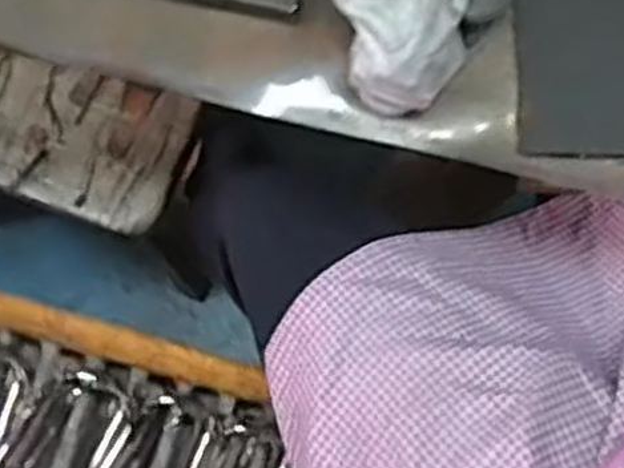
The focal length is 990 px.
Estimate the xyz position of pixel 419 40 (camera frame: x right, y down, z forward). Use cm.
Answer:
(5.0, -8.9, 44.9)

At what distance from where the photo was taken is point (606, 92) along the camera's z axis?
501 mm

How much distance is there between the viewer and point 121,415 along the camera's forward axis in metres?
0.746

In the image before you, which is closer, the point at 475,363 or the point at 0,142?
the point at 475,363

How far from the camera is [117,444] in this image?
2.447 ft

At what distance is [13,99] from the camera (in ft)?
3.074

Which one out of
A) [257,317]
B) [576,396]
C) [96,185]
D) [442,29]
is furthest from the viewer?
[96,185]

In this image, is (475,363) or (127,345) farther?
(127,345)

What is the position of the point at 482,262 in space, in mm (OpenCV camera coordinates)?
(114, 19, 654)

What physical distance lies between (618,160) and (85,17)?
287mm

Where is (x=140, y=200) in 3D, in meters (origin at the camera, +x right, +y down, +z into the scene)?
(-0.156, -0.032, 0.916)

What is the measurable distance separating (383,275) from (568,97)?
176 millimetres

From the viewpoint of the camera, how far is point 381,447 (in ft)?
1.872

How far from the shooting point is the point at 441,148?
511 mm

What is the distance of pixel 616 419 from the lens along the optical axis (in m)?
0.540

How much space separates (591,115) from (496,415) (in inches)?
6.83

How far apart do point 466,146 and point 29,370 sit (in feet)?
1.324

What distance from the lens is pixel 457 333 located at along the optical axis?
59.5cm

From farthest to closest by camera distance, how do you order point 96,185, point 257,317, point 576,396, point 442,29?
point 96,185 > point 257,317 > point 576,396 > point 442,29

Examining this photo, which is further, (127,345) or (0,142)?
(0,142)

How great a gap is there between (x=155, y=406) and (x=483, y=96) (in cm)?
37.5

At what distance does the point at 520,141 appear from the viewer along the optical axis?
508mm

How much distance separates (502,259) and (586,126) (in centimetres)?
18.0
